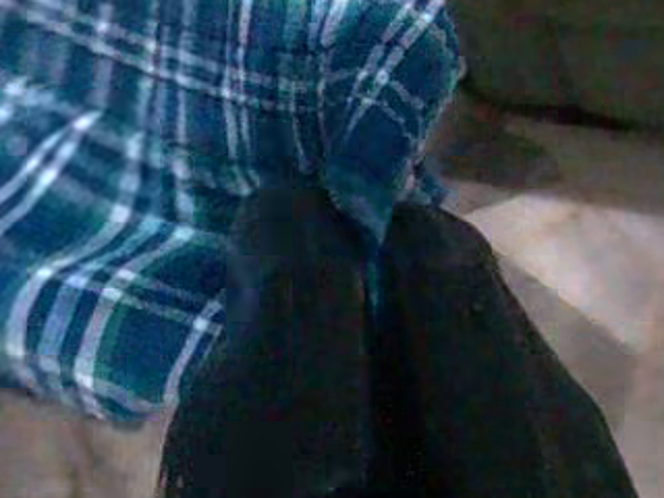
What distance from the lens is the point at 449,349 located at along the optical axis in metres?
0.067

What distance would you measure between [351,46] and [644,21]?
2.968ft

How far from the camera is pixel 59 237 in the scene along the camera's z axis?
0.116 meters

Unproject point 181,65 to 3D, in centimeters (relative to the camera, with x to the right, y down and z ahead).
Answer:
(-2.2, -2.7, 11.9)

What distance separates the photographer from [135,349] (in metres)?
0.105

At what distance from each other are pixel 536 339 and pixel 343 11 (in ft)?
0.166

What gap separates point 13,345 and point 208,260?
28mm

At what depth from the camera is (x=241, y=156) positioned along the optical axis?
0.115 meters

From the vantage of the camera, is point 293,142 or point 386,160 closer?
point 386,160

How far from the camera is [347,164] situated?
8.4 cm

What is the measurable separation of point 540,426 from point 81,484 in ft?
3.412

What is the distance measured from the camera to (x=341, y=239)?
0.077 meters

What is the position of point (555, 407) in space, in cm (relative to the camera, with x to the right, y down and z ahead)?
(1.7, 1.2, 6.5)

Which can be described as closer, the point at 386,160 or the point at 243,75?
the point at 386,160

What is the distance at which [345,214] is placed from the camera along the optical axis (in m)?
0.080

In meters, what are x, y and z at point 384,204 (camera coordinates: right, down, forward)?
(0.005, -0.004, 0.081)

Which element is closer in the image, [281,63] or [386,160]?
[386,160]

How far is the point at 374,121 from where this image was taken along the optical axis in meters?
0.087

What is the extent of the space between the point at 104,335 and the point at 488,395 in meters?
0.059

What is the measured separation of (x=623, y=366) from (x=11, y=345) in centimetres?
86.2

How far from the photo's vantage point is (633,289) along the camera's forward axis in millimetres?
943
